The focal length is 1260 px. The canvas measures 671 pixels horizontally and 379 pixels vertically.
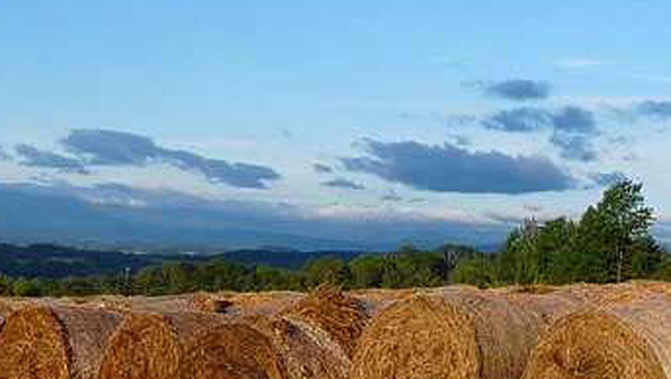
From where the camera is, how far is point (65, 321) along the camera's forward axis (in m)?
14.2

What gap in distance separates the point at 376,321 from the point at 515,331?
1350 mm

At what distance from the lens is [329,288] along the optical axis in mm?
13475

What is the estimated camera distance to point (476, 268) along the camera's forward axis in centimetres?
5945

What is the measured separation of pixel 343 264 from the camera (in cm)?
5988

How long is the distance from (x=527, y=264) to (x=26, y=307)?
43160 millimetres

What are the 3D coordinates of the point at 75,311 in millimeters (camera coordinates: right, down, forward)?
(-2906, 1386, 14531)

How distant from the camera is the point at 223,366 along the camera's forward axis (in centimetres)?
1227

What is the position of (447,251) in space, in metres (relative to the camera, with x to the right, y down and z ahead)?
(5.60, 3.09, 62.97)

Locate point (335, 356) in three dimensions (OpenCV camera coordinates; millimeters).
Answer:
(2, 1674, 12601)

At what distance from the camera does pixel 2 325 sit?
14299 millimetres

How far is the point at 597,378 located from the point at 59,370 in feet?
19.6

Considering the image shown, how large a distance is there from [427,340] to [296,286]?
34.6 meters

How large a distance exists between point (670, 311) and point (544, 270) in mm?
43181

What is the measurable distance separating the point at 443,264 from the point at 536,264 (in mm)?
7311

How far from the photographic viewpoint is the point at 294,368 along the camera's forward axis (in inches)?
480

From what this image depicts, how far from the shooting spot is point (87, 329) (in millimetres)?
14234

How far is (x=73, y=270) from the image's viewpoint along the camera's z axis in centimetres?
7807
